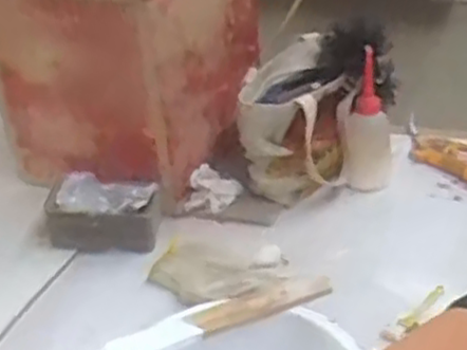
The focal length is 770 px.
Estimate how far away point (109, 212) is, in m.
0.87
